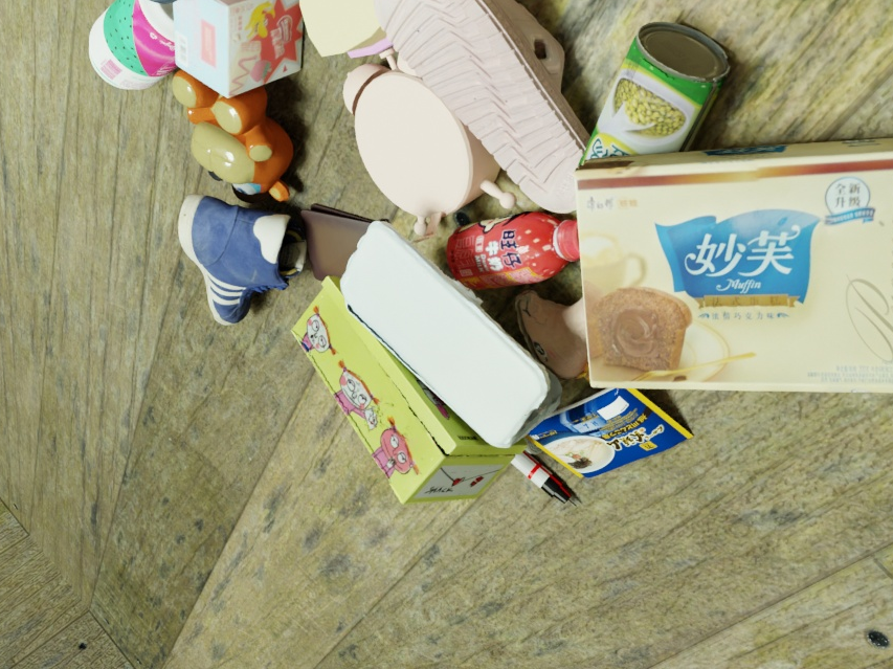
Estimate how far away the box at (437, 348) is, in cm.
83.0
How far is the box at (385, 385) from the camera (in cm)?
90.0
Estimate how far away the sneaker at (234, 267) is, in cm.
108.5
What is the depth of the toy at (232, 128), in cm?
97.2
